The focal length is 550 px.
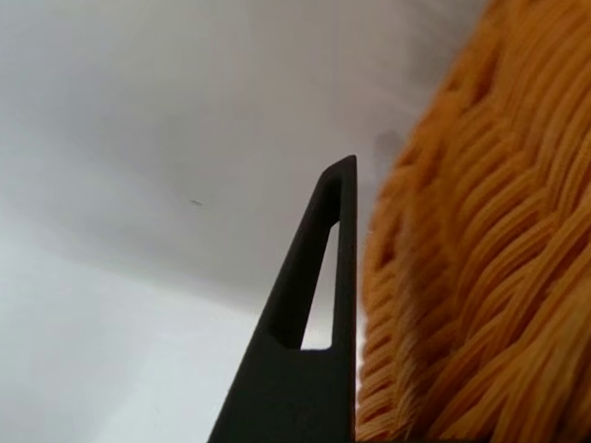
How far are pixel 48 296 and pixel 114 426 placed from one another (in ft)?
0.289

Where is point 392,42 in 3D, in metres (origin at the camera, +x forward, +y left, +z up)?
(0.148, -0.027, 0.049)

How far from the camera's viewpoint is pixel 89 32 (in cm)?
14.1

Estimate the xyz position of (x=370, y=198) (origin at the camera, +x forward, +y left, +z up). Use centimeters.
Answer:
(18.2, -2.5, 0.8)

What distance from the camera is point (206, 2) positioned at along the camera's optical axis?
0.138 m

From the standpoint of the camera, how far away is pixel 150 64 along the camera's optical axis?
0.148m

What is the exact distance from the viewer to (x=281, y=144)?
168 millimetres

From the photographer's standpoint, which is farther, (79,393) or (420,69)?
(79,393)

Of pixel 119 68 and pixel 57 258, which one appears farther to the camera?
pixel 57 258

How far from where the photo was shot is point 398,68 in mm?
153

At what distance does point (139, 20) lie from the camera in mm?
140

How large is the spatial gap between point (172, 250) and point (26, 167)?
0.164ft

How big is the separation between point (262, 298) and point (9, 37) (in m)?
0.117

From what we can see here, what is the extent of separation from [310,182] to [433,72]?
2.04 inches

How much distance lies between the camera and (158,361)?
23.3cm

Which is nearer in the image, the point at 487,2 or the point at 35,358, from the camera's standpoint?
the point at 487,2

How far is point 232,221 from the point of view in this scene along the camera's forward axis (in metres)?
0.186

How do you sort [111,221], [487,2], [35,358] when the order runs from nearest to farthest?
[487,2] < [111,221] < [35,358]

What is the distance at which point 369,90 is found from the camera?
0.157 metres

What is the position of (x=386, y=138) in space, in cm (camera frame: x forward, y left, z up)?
(16.9, -2.9, 2.6)

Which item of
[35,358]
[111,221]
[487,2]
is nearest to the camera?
[487,2]

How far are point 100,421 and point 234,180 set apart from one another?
0.469 ft

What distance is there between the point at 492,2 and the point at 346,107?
5.0 centimetres
